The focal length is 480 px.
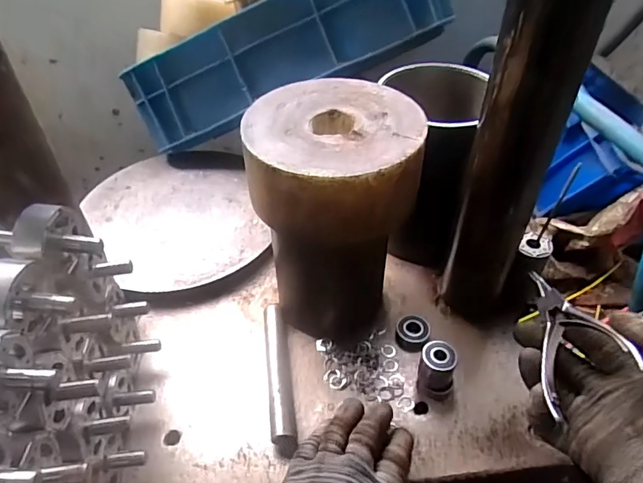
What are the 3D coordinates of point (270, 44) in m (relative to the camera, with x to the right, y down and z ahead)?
(-0.065, -0.252, 0.620)

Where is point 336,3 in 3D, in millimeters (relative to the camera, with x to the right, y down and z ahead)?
(19, -294, 599)

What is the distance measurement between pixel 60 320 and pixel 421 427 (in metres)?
0.307

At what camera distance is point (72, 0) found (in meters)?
0.832

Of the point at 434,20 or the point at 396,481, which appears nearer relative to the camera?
the point at 396,481

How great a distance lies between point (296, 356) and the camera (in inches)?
18.93

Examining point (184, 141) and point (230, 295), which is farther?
point (184, 141)

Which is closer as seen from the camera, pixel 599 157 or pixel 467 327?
pixel 467 327

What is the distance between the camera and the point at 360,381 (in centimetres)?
46.3

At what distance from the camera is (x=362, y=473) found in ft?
1.175

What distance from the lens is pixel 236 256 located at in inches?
21.95

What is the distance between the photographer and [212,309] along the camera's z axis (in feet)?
1.742

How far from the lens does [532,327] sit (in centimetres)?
39.6

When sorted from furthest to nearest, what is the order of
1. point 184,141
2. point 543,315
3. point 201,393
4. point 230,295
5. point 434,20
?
point 184,141, point 434,20, point 230,295, point 201,393, point 543,315

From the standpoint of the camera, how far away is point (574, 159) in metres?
0.685

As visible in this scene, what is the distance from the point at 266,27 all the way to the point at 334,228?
1.182 feet

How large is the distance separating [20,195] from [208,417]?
0.245m

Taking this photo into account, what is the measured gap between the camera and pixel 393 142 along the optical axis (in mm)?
367

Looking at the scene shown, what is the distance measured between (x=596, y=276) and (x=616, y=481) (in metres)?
0.426

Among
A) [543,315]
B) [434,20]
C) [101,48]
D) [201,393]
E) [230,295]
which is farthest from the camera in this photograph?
[101,48]

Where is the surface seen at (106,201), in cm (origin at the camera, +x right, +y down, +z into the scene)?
(-27.9, -5.2, 63.0)

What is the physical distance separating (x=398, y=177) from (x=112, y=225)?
39.2cm

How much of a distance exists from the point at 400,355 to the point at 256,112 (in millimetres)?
269
